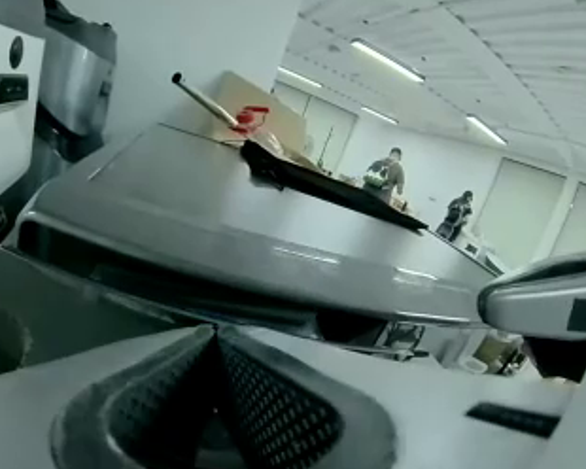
<question>Which one is more distant from the lens: point [399, 233] or point [19, 286]?</question>
<answer>Of the pair point [399, 233] and point [19, 286], the one farther out is point [399, 233].</answer>
<question>distance from camera to point [59, 214], in cm?</question>
<answer>The distance from the camera to point [59, 214] is 10.3 centimetres.</answer>
<question>What depth does the camera see point [31, 84] at, in cm?</question>
<answer>The distance between the camera and point [31, 84] comes out to 32.6 centimetres.</answer>
<question>Point [131, 199] or point [259, 4]: which one is farther away from the camera?</question>
<answer>Of point [131, 199] and point [259, 4], the one farther from the camera is point [259, 4].</answer>
<question>What's the depth of point [171, 193] in this frame, in cm?</question>
<answer>Point [171, 193] appears at a camera distance of 19.1 centimetres.</answer>
<question>From point [19, 286], how far is point [171, 193], in cm?</question>
<answer>The distance of point [19, 286] from point [171, 193] is about 11.9 centimetres.</answer>
<question>I'd like to know the distance between point [259, 4] and point [59, 214]. In cm, please.</question>
<answer>Straight-line distance, point [259, 4] to point [59, 214]: 161.3 centimetres.</answer>
